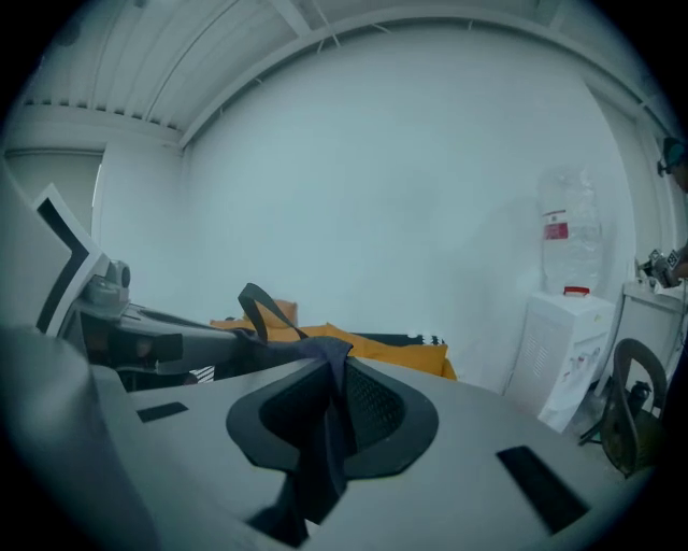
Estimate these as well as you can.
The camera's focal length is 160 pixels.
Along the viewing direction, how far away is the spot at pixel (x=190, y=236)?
1461 millimetres
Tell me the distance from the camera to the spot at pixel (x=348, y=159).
728 millimetres
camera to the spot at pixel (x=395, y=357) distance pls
573 millimetres
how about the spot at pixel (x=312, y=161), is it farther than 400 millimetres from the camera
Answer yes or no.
yes
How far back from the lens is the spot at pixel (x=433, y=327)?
679 millimetres
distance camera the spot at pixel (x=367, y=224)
745 millimetres
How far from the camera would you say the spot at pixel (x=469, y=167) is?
525 millimetres
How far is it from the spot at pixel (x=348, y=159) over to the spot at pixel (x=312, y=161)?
223 millimetres
